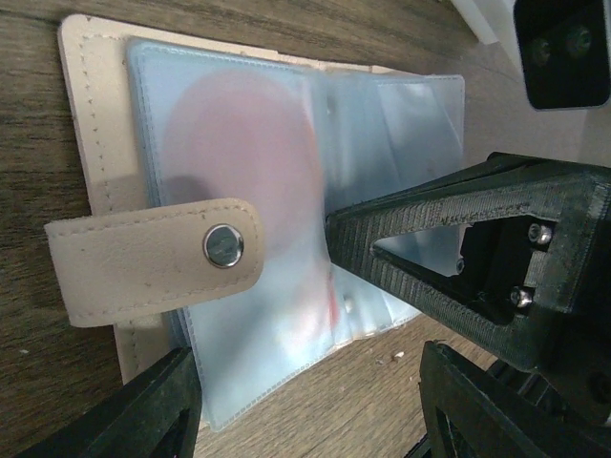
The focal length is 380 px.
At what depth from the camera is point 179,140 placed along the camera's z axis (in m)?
0.092

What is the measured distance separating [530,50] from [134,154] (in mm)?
138

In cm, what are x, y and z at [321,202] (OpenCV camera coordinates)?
(0.4, -1.0, 12.8)

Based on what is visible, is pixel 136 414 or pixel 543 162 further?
pixel 543 162

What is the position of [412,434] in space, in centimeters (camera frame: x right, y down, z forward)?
(5.2, 10.3, 18.8)

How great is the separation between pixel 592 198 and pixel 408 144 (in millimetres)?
74

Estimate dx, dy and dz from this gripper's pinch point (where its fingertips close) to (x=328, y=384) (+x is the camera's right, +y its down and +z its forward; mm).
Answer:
(7, 23, 48)

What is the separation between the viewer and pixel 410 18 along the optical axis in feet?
0.561

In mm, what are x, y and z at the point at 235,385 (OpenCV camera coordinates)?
(-21, 43, 105)

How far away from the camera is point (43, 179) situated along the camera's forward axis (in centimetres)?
7.8

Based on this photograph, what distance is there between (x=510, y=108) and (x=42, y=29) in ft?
0.901

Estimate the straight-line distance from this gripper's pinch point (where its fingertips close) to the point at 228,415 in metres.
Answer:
0.030

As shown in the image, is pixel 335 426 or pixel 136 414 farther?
pixel 335 426

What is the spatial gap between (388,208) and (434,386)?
54 mm

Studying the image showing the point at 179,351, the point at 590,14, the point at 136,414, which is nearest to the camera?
the point at 136,414

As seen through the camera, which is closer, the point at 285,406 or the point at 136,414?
the point at 136,414

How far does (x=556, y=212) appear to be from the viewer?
0.105 m

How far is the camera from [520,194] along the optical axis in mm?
107

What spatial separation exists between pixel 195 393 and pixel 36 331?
3.7cm

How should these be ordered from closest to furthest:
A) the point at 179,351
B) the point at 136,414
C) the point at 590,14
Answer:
the point at 136,414, the point at 179,351, the point at 590,14

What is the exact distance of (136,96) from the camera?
0.282 ft

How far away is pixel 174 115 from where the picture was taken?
3.59 inches

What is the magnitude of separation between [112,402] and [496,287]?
117 mm

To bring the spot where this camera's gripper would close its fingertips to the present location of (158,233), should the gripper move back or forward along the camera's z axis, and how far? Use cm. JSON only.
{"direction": "back", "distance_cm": 2.1}

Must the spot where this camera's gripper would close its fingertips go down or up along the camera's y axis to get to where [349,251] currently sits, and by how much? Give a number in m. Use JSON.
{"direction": "up", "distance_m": 0.028}

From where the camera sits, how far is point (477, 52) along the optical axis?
0.223 meters

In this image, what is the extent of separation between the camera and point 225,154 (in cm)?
10.1
